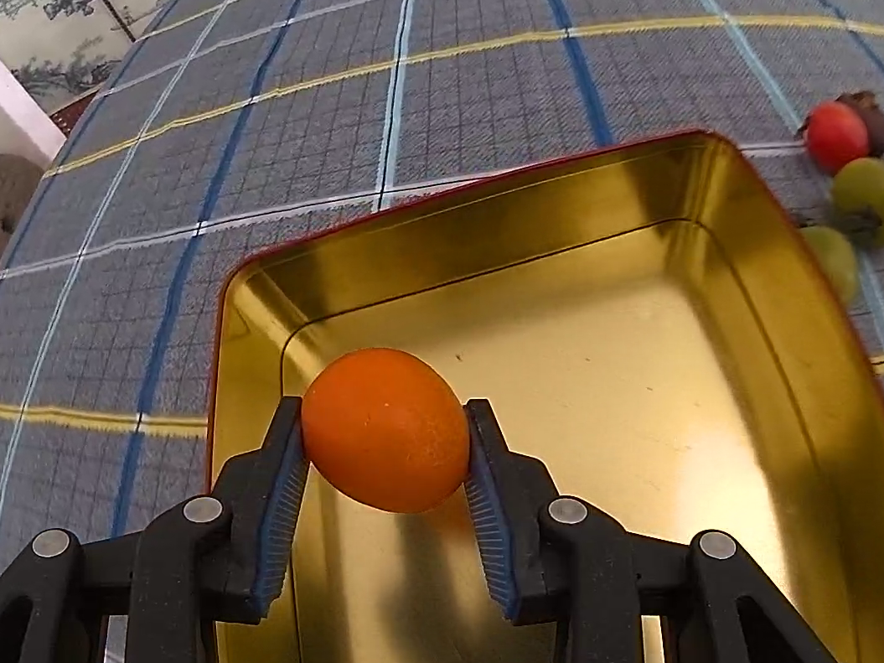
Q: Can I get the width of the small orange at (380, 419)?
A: About 3.8 cm.
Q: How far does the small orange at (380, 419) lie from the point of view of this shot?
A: About 9.9 cm.
